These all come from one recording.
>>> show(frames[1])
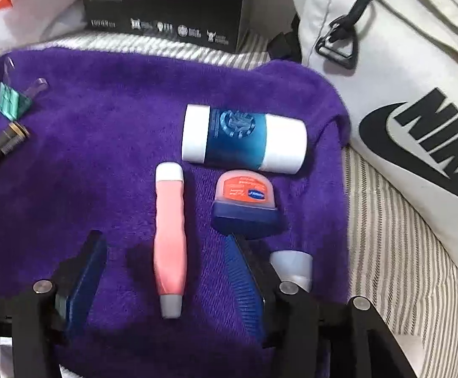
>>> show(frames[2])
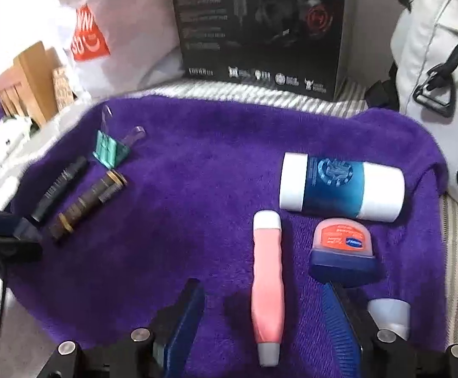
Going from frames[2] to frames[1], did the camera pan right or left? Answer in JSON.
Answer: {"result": "right"}
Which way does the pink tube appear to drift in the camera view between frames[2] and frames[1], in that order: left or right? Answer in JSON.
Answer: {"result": "left"}
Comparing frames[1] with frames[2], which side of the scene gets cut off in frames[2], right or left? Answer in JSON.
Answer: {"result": "right"}
